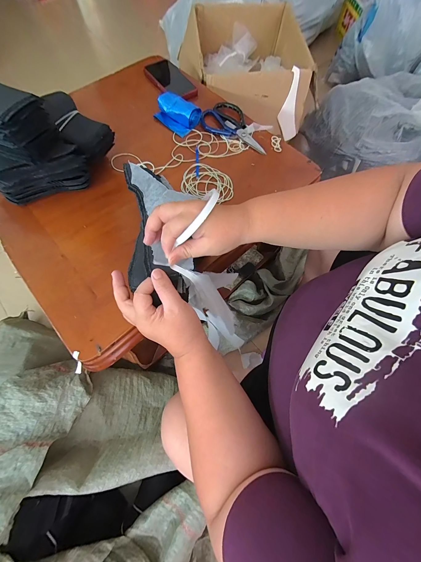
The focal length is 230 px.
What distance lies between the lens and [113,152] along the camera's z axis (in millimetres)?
529

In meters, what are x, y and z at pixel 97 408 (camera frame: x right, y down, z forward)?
(-0.273, 0.310, 0.559)

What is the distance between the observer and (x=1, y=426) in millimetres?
512

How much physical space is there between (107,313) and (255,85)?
0.740m

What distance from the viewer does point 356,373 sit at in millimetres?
190

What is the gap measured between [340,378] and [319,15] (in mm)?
1975

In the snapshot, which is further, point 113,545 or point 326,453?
point 113,545

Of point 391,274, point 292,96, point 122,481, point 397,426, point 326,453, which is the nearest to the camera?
point 397,426

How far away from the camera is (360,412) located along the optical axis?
0.169 m

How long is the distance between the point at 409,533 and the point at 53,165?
1.956 feet

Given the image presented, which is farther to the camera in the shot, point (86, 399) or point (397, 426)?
point (86, 399)

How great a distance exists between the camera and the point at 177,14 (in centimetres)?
117.9

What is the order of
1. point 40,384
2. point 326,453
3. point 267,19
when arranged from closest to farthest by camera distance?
point 326,453 < point 40,384 < point 267,19

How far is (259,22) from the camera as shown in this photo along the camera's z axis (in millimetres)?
806

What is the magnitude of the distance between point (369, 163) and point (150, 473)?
1.058 metres

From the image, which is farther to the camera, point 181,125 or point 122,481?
point 181,125

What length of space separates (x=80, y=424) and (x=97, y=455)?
8.1 centimetres

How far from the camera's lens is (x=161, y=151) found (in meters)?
0.535

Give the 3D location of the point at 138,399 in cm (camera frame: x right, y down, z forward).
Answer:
(-18.4, 30.4, 59.1)

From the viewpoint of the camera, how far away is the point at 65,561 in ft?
1.482

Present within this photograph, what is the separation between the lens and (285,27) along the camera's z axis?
0.797 metres

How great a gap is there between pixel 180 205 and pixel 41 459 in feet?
1.857

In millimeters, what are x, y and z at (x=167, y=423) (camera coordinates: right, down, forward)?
(-67, 221, 360)
